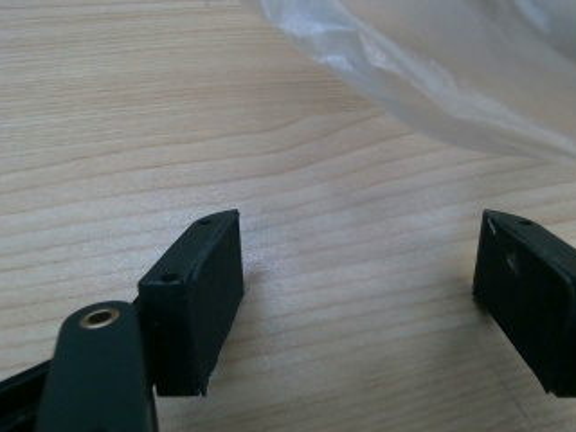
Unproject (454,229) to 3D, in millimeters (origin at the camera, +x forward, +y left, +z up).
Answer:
(112, -50, -4)

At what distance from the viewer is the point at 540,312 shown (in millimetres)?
66

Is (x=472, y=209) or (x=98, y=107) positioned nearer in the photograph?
(x=472, y=209)

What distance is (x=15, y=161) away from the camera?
13.7 centimetres

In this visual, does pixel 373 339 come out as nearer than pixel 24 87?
Yes

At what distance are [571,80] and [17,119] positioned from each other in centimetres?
20.1

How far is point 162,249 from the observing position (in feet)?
0.383

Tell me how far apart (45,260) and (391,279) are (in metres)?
0.099

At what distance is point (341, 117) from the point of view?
137mm

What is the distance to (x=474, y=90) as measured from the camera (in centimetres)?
13.0

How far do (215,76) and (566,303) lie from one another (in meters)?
0.136

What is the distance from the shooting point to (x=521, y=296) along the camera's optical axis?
0.071m

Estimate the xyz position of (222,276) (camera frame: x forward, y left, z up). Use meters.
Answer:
(0.081, 0.013, -0.012)

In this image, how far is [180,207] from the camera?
0.124m

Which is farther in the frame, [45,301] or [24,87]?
[24,87]

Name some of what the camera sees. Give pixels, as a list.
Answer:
- crumpled clear plastic bag (517, 81)

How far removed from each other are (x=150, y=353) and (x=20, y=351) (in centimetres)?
5.9

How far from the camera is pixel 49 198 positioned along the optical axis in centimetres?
12.9
